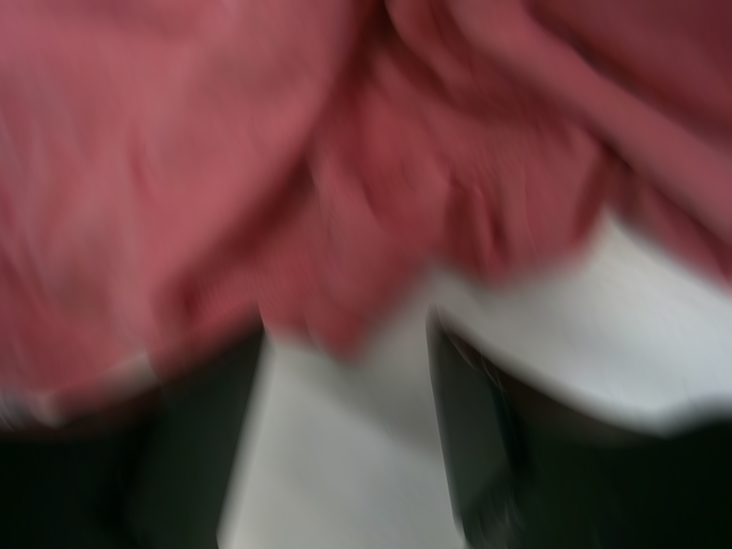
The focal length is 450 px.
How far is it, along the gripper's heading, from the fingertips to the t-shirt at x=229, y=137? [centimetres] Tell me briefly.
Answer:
Around 5.5 cm to go.
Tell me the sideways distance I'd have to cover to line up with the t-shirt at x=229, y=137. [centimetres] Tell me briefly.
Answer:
4.2 cm to the left, approximately.
